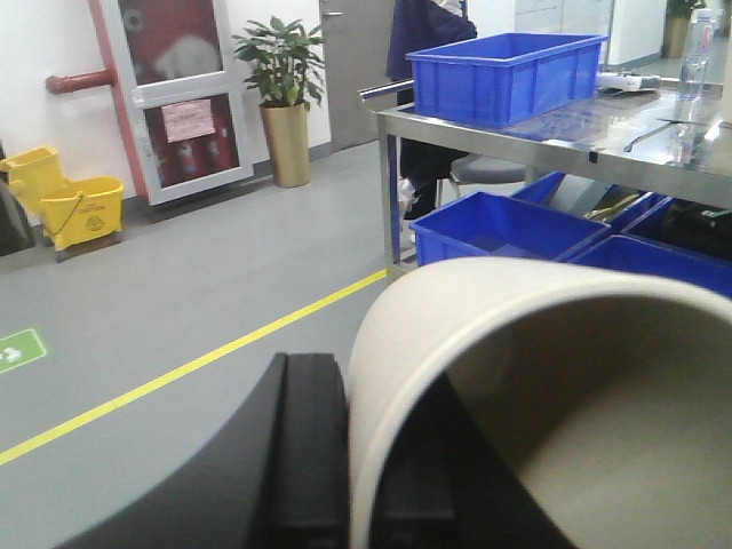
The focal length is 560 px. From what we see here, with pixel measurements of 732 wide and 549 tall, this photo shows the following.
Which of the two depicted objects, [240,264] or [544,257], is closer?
[544,257]

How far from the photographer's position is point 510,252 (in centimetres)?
176.6

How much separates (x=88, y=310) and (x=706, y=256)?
2.300 metres

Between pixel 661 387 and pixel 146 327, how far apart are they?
2390mm

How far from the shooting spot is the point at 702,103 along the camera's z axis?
1.481 metres

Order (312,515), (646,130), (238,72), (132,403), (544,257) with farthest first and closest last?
(238,72) → (132,403) → (544,257) → (646,130) → (312,515)

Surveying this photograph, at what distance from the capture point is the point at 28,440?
70.15 inches

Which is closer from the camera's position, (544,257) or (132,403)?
(544,257)

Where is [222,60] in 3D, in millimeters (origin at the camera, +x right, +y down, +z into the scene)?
(-761, -1097, 3305)

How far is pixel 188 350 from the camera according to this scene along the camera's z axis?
2150 millimetres

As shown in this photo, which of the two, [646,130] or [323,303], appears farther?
[323,303]

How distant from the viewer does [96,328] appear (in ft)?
7.683

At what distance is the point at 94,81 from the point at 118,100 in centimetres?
14.5

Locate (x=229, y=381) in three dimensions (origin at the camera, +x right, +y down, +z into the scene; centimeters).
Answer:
(-42.9, 46.1, 196.2)

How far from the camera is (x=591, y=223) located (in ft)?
5.297

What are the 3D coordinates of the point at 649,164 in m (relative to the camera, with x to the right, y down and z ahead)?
(0.553, -0.158, 1.066)

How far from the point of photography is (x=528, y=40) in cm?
176.3

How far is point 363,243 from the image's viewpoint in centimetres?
288.4

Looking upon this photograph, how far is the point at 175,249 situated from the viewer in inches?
116.71

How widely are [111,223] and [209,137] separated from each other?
2.515 ft

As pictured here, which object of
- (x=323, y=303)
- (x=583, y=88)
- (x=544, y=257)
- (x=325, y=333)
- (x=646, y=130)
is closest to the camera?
(x=646, y=130)

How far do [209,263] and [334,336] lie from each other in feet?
3.105

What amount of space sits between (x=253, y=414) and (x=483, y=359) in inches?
3.16
